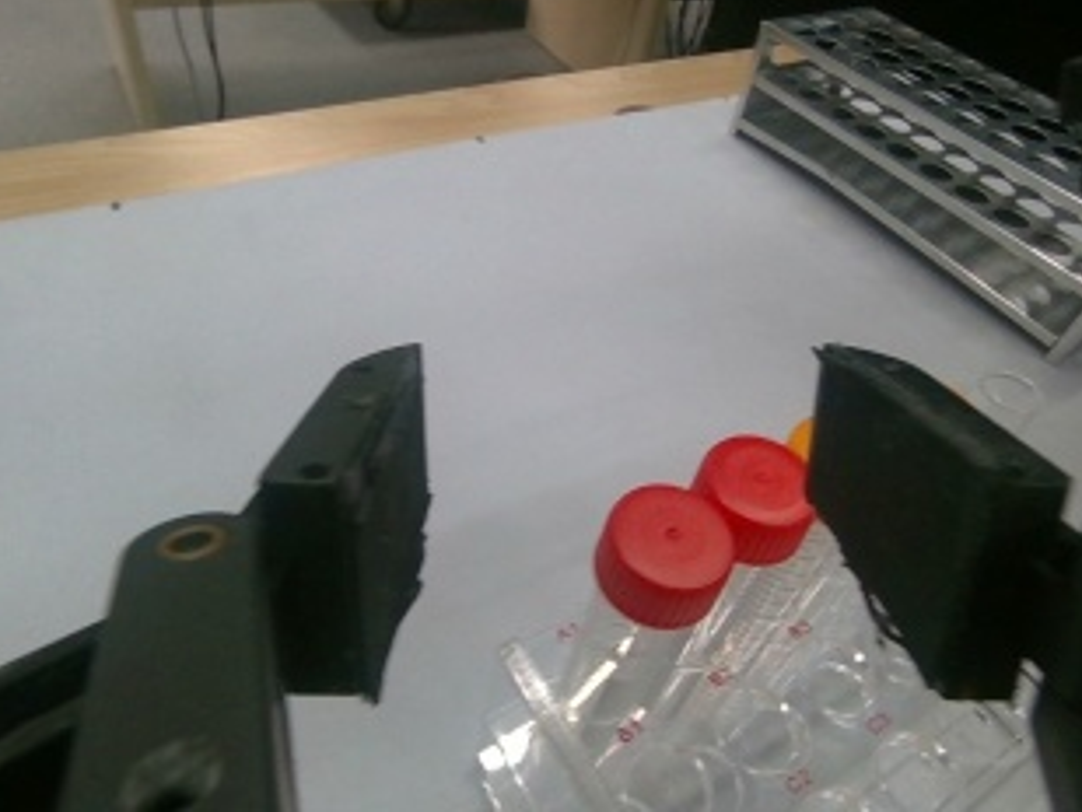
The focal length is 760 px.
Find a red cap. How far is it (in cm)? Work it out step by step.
Pixel: (663, 554)
Endpoints: (606, 529), (722, 586)
Apparent span = √((722 - 606)² + (586 - 529)²) = 129 px
Physical span ≈ 2.0 cm
Depth = focal length × physical span / apparent span = 760 × 2.0 / 129 = 11.8 cm
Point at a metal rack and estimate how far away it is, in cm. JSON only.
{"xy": [943, 145], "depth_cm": 41.2}
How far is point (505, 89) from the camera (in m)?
0.553
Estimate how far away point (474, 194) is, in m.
0.411
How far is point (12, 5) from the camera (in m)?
2.025
